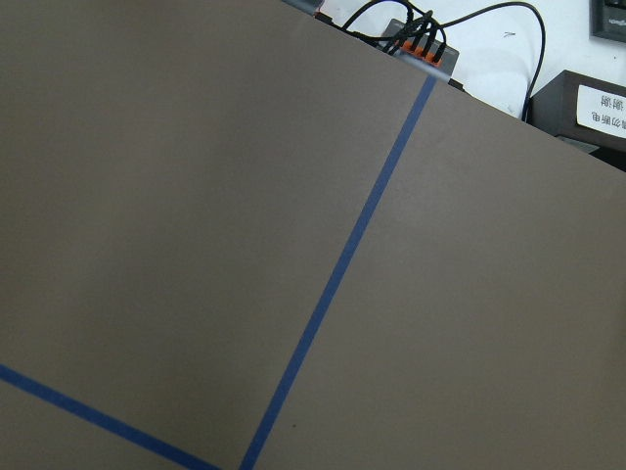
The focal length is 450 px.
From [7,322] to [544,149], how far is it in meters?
0.49

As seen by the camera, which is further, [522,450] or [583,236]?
[583,236]

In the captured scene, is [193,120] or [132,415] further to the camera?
[193,120]

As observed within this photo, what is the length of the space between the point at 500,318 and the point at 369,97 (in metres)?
0.23

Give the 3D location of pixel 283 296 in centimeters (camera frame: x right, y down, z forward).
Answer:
(-2.6, 5.3, 38.1)

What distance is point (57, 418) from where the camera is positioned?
343 millimetres

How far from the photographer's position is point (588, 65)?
590 mm

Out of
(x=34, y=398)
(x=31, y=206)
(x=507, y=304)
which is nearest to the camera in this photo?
(x=34, y=398)

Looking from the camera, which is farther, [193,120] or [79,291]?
[193,120]

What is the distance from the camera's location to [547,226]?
1.389 ft

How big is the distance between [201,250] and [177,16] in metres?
0.22

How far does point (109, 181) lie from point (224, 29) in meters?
0.18

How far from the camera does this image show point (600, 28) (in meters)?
0.59

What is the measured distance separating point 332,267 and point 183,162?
6.22 inches

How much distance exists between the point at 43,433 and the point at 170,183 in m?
0.21

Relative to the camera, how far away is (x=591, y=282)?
1.371 feet

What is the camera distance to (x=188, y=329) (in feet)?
1.20

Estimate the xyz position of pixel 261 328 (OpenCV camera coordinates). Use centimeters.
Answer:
(-4.3, 7.8, 37.4)

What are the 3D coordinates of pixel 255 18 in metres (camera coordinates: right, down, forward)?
(-0.055, -0.204, 0.428)

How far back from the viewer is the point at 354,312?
386mm

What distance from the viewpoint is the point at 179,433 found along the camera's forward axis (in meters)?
0.35

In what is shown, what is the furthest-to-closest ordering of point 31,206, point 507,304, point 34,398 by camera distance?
point 507,304 → point 31,206 → point 34,398

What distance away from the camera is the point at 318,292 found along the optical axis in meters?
0.39
